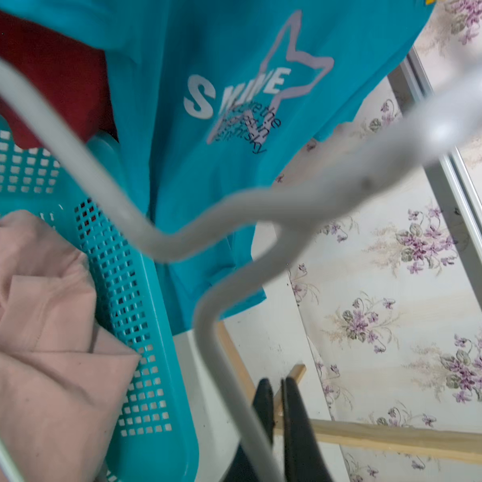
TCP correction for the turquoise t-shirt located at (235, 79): left: 0.036 metres, then up: 0.099 metres
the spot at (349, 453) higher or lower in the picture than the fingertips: lower
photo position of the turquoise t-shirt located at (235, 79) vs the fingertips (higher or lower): higher
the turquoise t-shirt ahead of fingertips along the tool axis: 0.201 metres
